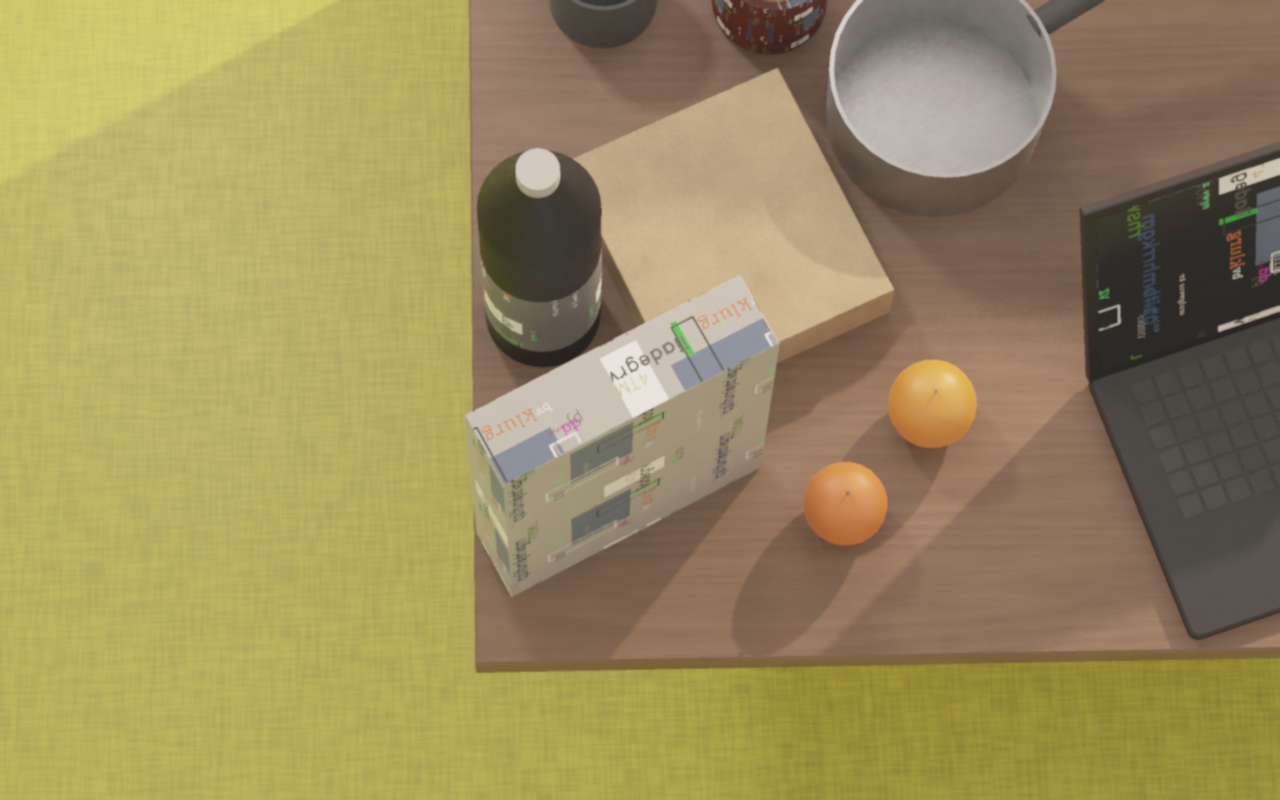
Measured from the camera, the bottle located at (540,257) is 271 cm away.
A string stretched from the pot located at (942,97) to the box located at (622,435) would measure 51 cm.
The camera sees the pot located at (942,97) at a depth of 300 cm.
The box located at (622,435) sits 263 cm from the camera.
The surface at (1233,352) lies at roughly 294 cm from the camera.
